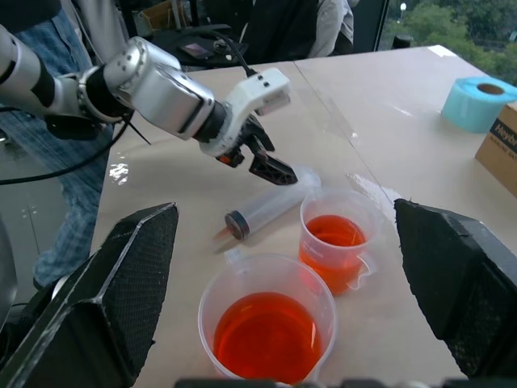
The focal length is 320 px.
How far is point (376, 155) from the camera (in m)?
0.476
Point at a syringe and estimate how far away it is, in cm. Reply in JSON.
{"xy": [262, 208], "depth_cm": 38.6}
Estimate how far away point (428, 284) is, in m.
0.082
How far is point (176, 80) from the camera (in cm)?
31.2
